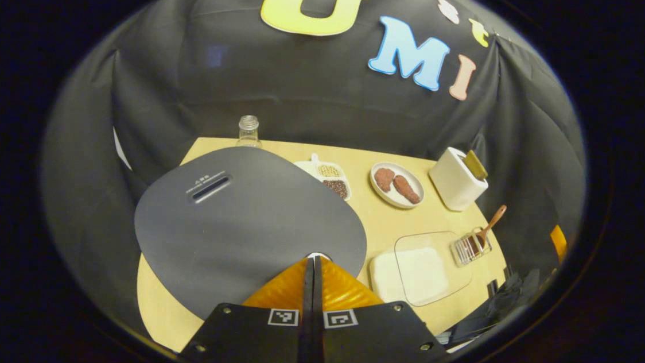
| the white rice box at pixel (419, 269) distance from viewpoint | 37.5 centimetres |
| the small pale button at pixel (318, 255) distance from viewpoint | 15.8 centimetres |
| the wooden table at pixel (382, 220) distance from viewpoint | 49.1 centimetres |
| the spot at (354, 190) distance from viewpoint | 56.1 centimetres |
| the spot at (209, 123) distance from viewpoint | 55.6 centimetres |
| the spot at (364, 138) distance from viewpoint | 76.6 centimetres |
